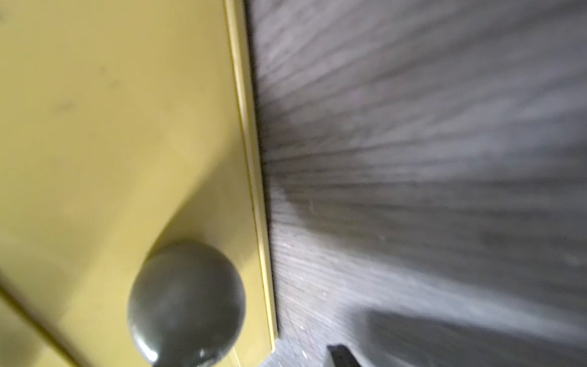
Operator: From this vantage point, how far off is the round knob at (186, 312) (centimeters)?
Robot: 7.6
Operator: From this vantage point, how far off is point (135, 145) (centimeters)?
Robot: 6.5
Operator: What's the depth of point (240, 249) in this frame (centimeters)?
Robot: 10.7
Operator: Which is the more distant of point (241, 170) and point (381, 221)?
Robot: point (241, 170)
